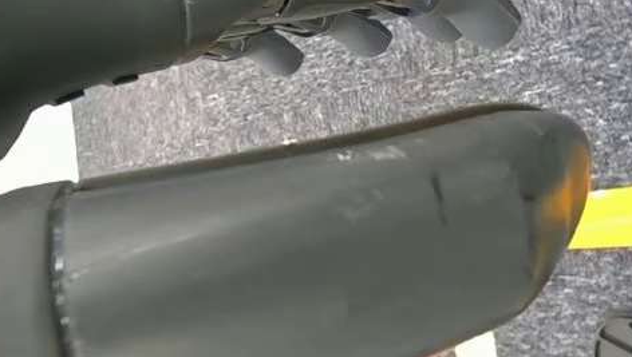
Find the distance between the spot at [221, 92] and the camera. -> About 104 cm
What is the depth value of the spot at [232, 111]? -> About 102 cm
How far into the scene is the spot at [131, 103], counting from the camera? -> About 127 cm
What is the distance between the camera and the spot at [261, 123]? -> About 97 cm
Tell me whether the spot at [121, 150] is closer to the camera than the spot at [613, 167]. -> No
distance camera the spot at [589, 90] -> About 57 cm
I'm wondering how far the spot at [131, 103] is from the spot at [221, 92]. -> About 32 cm
